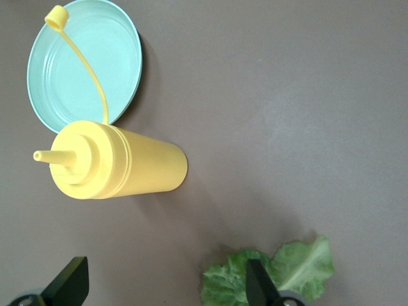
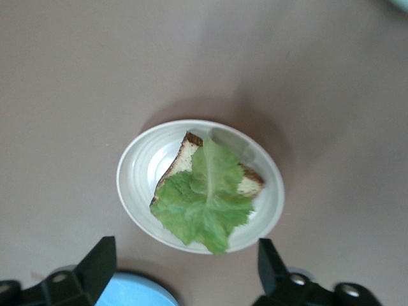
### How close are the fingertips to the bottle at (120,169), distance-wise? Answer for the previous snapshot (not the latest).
Roughly 8.3 centimetres.

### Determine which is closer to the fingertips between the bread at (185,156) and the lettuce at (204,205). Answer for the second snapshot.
The lettuce.

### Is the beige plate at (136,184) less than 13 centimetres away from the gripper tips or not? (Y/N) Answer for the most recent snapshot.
N.

